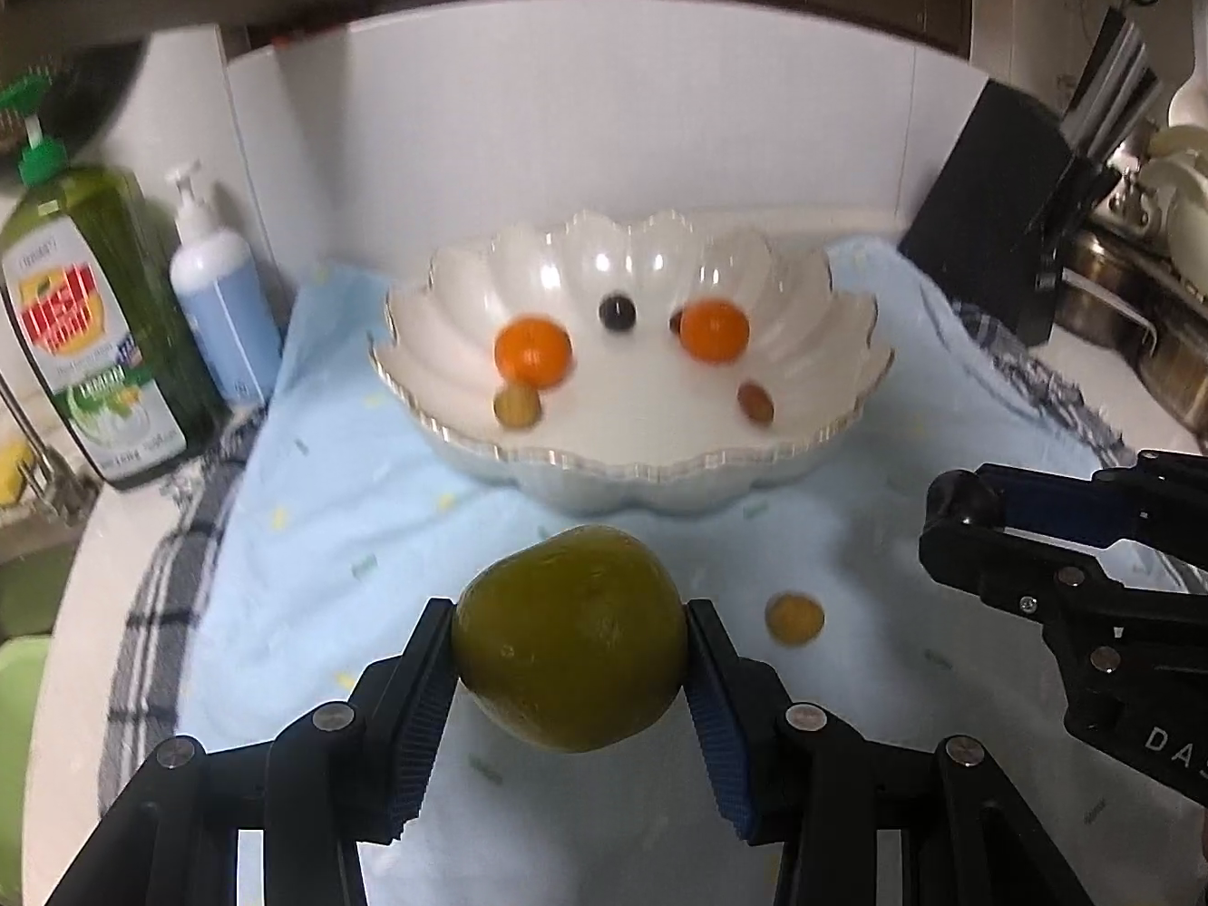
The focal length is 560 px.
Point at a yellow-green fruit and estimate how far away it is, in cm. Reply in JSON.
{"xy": [572, 632], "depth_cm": 9.2}
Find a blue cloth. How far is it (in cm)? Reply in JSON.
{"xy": [552, 891], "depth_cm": 14.8}
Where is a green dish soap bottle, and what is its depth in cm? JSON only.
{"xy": [103, 334], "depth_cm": 23.8}
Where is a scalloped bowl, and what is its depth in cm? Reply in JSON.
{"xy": [643, 423], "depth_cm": 31.0}
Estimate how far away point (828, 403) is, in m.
0.263
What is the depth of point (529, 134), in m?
0.349
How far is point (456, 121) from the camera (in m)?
0.328
